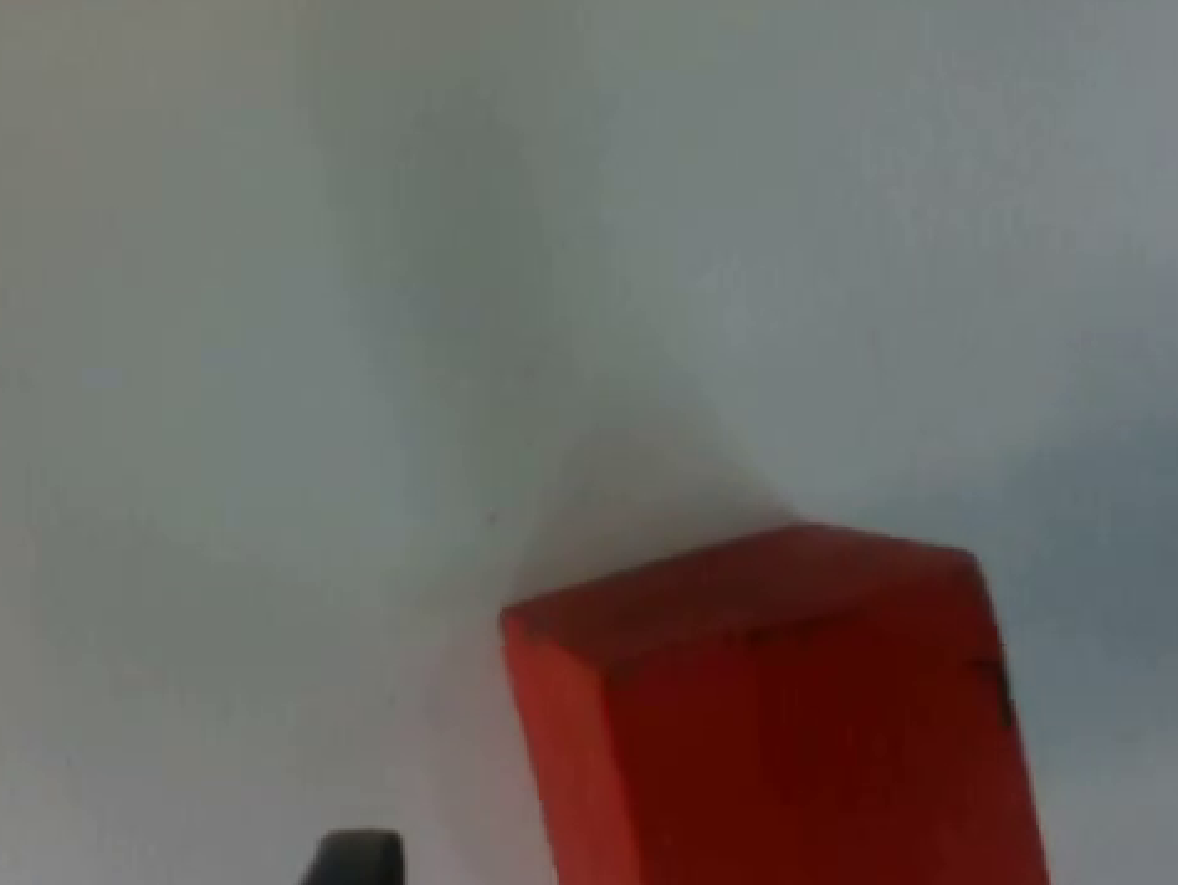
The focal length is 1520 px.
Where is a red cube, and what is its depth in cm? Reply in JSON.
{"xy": [779, 784], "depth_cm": 17.3}
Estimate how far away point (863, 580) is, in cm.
18.0
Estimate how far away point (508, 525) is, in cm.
21.6
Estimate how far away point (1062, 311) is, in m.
0.23
